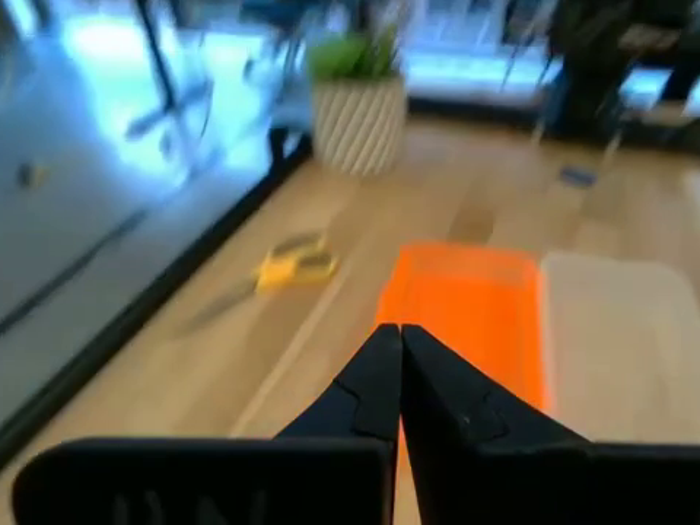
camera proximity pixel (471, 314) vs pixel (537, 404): pixel (537, 404)
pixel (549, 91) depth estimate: 727 mm
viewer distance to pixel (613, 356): 411 mm
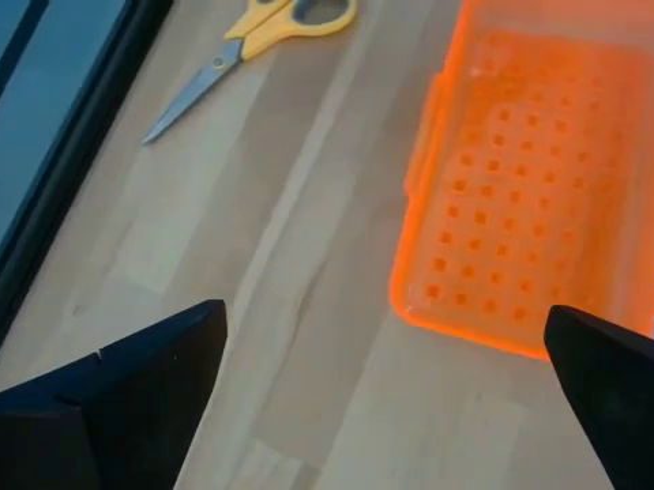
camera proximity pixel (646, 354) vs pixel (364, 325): pixel (646, 354)
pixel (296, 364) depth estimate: 276 mm
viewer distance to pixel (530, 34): 280 mm
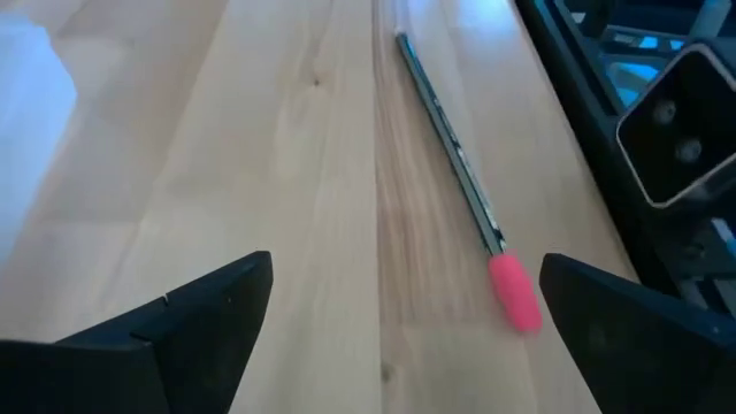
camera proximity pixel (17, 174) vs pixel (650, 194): pixel (650, 194)
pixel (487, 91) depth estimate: 196 mm
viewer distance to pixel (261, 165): 165 mm
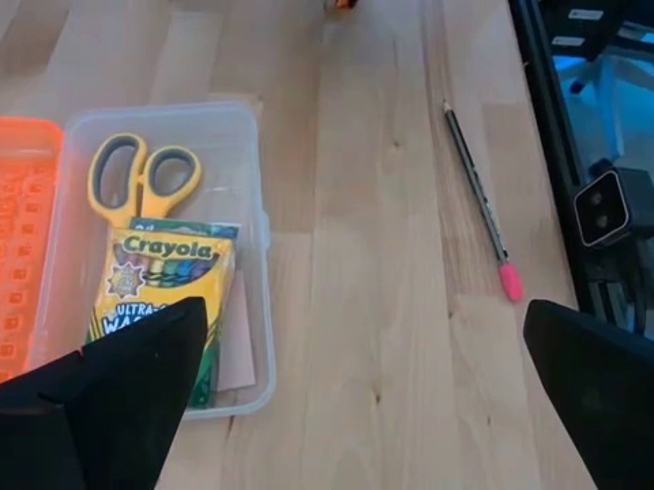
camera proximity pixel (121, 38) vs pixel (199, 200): pixel (199, 200)
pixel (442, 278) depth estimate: 315 mm
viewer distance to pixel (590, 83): 1445 mm
